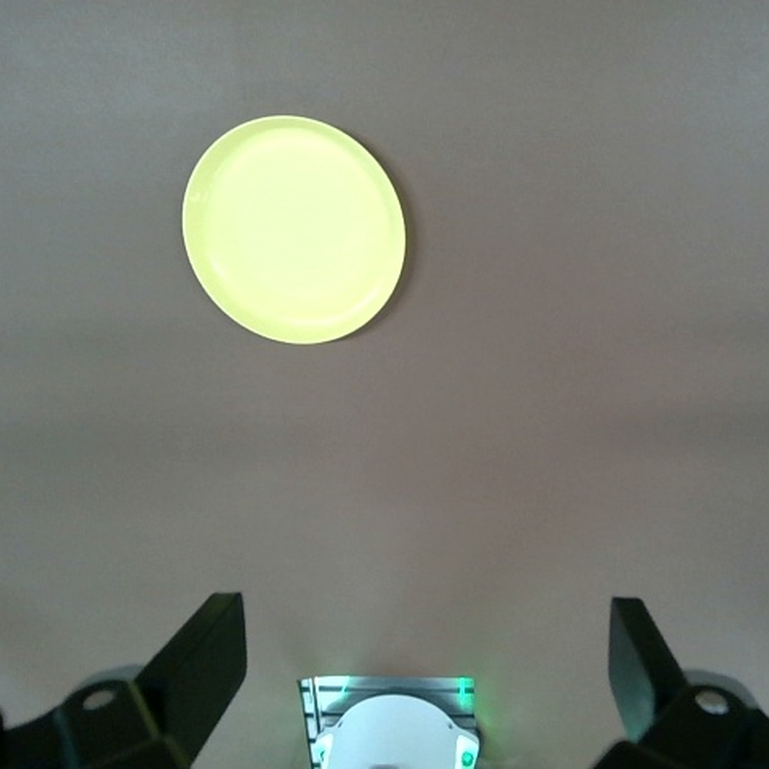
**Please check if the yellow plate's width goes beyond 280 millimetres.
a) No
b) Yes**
a

